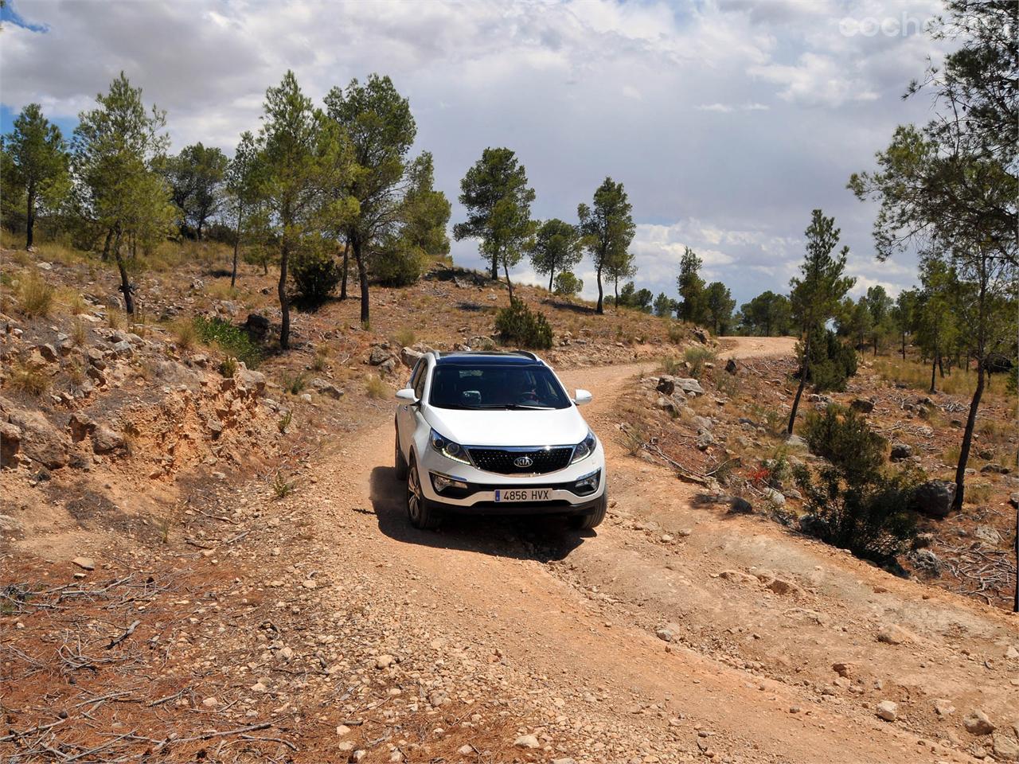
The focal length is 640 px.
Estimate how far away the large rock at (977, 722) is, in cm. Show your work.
Opposite edges: (963, 724), (994, 724)
True size ≈ 20.2 cm
Apparent size = 994 - 963 = 31 px
Depth = focal length * true size / apparent size = 640 * 20.2 / 31 = 417.0 cm
